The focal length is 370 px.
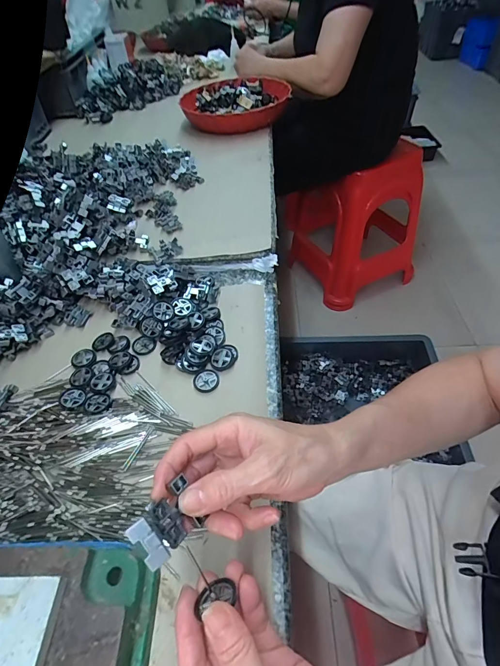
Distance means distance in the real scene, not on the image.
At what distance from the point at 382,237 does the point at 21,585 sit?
1.601m

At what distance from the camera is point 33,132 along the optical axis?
83.9 cm

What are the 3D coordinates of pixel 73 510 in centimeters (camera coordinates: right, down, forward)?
(-15.3, 15.4, 31.9)

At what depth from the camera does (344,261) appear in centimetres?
130.4

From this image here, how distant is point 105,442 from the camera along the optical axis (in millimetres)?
360

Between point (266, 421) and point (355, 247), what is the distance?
112.8 centimetres

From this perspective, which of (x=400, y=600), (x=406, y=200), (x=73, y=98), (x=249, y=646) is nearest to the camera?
(x=249, y=646)

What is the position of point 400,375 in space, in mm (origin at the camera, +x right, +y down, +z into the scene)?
(419, 118, 1028)

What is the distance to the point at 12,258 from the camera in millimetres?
486

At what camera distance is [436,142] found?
75.14 inches

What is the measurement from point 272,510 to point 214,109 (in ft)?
2.717

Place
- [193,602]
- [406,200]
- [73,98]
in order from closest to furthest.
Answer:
[193,602]
[73,98]
[406,200]

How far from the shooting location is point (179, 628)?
0.220 m

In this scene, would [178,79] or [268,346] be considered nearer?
[268,346]

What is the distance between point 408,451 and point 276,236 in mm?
340

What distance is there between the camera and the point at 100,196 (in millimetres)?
590

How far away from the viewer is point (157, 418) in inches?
14.68

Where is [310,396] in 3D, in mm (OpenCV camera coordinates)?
(164, 172, 1001)

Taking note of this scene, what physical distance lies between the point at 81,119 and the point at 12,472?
2.897 feet

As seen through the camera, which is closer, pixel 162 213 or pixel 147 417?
pixel 147 417

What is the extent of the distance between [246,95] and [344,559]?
2.836 ft

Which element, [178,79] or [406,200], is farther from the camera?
[406,200]

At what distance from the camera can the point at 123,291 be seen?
1.566 feet
